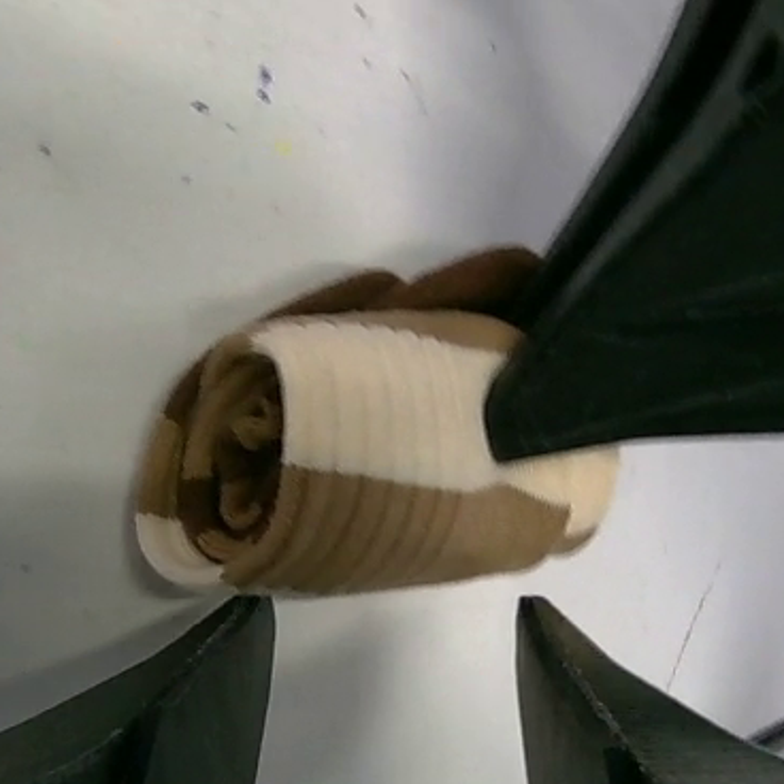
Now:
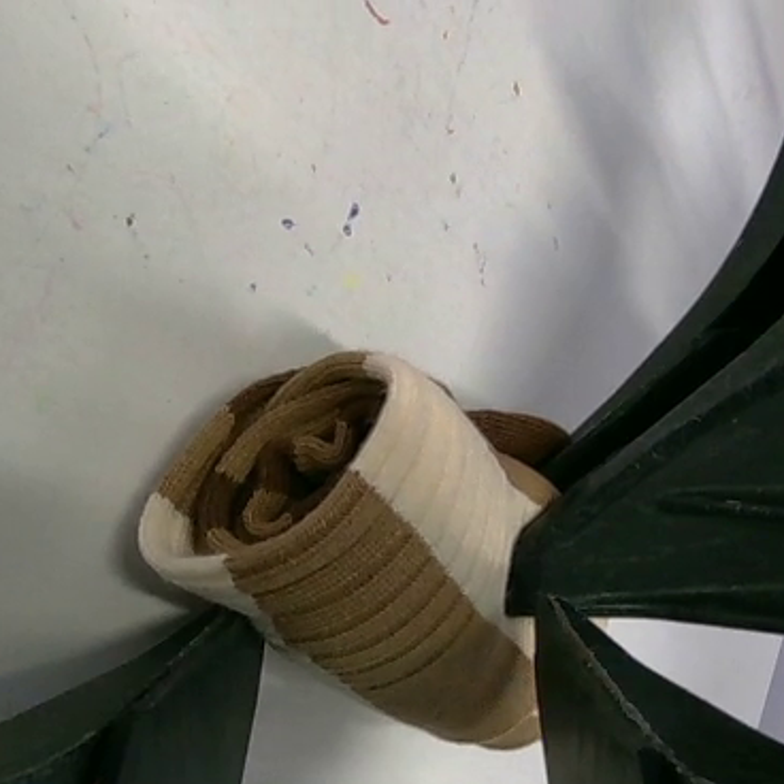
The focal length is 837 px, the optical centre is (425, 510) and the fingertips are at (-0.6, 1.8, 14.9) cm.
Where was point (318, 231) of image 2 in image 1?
[233, 105]
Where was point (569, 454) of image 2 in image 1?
[534, 286]
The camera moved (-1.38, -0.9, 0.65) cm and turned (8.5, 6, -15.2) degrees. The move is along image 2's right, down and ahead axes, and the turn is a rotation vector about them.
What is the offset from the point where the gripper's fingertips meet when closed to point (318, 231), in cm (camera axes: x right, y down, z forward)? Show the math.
Same point in image 1: (233, 105)
Lens distortion: small
With the camera's turn undone = (233, 105) rotated by (-8.5, -6, 15.2) degrees = (248, 196)
Shift in x = 248 - 318 = -70 px
Pixels from centre = 248 - 425 = -177 px
Depth = (focal length * move right - pixels from centre * move ahead) / shift = (837 * (-1.38) - (-177) * 0.65) / (-70) = (-1155.06 - (-115.05)) / (-70) = -1040.01 / (-70) = 14.9 cm
Right of the camera = (x - centre x) * depth / focal length = (318 - 425) * 14.9 / 837 = -1.9 cm
Down from the camera = (y - centre y) * depth / focal length = (231 - 510) * 14.9 / 837 = -5.0 cm
Offset = (right, down, depth) - fingertips = (-1.9, -5.0, 14.9) - (-0.6, 1.8, 14.9) = (-1.3, -6.8, 0.0) cm
Between the fingers? no
